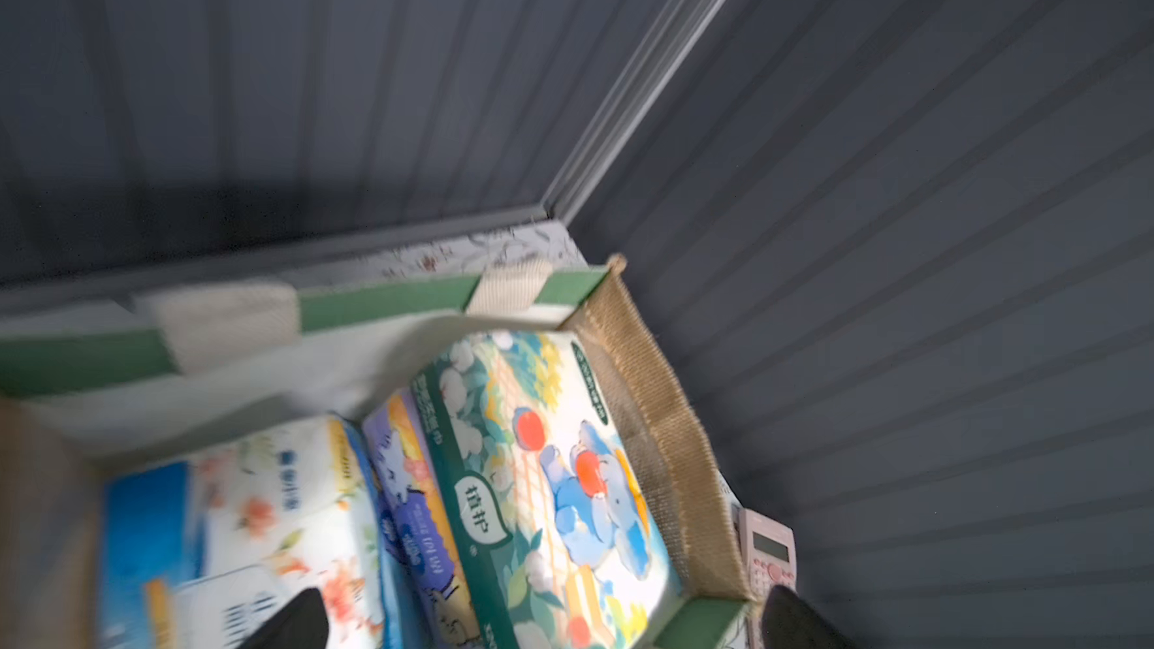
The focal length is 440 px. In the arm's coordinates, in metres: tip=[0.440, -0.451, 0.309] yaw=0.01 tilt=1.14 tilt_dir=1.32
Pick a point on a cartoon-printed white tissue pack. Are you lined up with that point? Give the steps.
Cartoon-printed white tissue pack: pixel (560, 512)
Spot straight below the gripper: (406, 644)
Error right in the image: about 0.048 m
Error up in the image: about 0.046 m
Image right, in the arm's axes = (cos(yaw), sin(yaw)) = (cos(0.01), sin(0.01)) = (1.000, 0.010)
Image up, in the arm's axes = (-sin(yaw), cos(yaw)) = (-0.010, 1.000)
Move = error right * image right + error up * image up = 0.048 * (1.000, 0.010) + 0.046 * (-0.010, 1.000) = (0.048, 0.046) m
Goal = tip + move = (0.440, -0.451) + (0.048, 0.046) = (0.488, -0.405) m
Distance to move = sqrt(0.048^2 + 0.046^2) = 0.066 m
Lined up (within 0.02 m)? 0.066 >= 0.02, so no
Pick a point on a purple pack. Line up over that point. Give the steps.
Purple pack: pixel (407, 512)
Spot straight below the gripper: (406, 644)
Error right in the image: about -0.005 m
Error up in the image: about 0.053 m
Image right, in the arm's axes = (cos(yaw), sin(yaw)) = (cos(0.01), sin(0.01)) = (1.000, 0.010)
Image up, in the arm's axes = (-sin(yaw), cos(yaw)) = (-0.010, 1.000)
Move = error right * image right + error up * image up = -0.005 * (1.000, 0.010) + 0.053 * (-0.010, 1.000) = (-0.006, 0.053) m
Goal = tip + move = (0.440, -0.451) + (-0.006, 0.053) = (0.434, -0.398) m
Distance to move = sqrt((-0.006)^2 + 0.053^2) = 0.053 m
Already lined up (within 0.02 m)? 0.053 >= 0.02, so no
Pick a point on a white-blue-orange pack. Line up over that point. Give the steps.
White-blue-orange pack: pixel (234, 525)
Spot straight below the gripper: (406, 644)
Error right in the image: about -0.072 m
Error up in the image: about 0.034 m
Image right, in the arm's axes = (cos(yaw), sin(yaw)) = (cos(0.01), sin(0.01)) = (1.000, 0.010)
Image up, in the arm's axes = (-sin(yaw), cos(yaw)) = (-0.010, 1.000)
Move = error right * image right + error up * image up = -0.072 * (1.000, 0.010) + 0.034 * (-0.010, 1.000) = (-0.072, 0.033) m
Goal = tip + move = (0.440, -0.451) + (-0.072, 0.033) = (0.368, -0.418) m
Distance to move = sqrt((-0.072)^2 + 0.033^2) = 0.079 m
Already lined up (within 0.02 m)? 0.079 >= 0.02, so no
